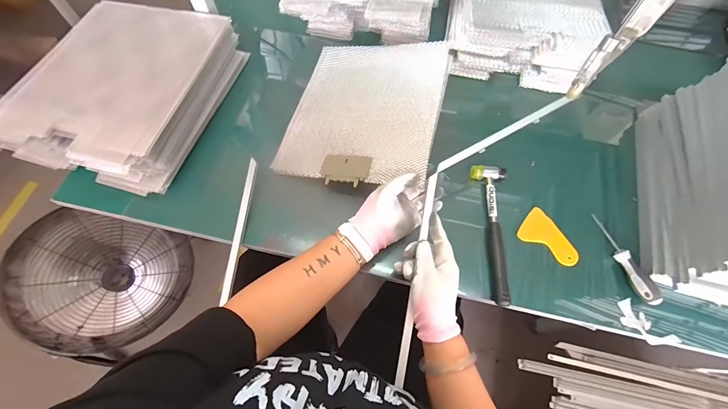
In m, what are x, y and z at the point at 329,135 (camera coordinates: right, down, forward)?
(-0.063, -0.127, 0.584)

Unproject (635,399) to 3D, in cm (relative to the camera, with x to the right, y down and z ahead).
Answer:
(51.7, 37.0, 60.5)

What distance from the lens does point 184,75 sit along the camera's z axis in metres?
0.554

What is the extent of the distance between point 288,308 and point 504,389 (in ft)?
3.273

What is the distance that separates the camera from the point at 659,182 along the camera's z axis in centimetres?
54.4

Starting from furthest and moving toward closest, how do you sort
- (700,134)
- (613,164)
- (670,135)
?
(613,164)
(670,135)
(700,134)

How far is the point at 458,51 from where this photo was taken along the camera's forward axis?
65.8 cm

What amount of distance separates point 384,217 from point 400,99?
9.83 inches

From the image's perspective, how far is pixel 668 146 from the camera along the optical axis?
0.549 metres

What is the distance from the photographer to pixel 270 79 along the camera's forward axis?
1226 millimetres

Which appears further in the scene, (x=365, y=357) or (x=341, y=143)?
(x=365, y=357)

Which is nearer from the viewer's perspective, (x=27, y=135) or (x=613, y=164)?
(x=27, y=135)

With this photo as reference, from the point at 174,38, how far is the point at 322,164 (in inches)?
13.83

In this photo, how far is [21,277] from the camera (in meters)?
0.802

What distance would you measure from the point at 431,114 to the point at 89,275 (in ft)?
3.291

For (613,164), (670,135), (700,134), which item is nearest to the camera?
(700,134)

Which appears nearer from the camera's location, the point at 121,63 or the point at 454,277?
the point at 454,277

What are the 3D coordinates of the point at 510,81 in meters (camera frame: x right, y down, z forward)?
(0.326, -0.275, 0.709)

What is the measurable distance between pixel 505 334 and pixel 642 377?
52.9cm

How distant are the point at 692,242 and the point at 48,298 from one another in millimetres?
1346

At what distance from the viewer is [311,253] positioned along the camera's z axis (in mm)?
446

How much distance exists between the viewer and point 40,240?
82.8cm

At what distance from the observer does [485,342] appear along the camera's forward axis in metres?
1.150
